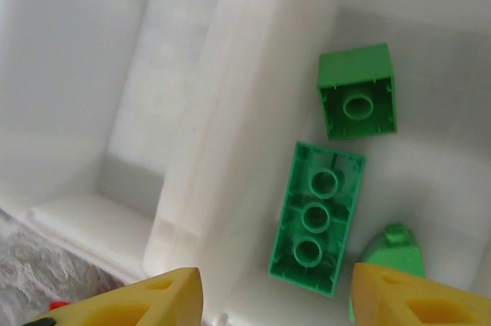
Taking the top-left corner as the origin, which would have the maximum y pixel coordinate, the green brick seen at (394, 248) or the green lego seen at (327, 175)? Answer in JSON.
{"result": "the green brick"}
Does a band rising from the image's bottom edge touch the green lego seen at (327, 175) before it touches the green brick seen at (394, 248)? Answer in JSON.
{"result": "no"}
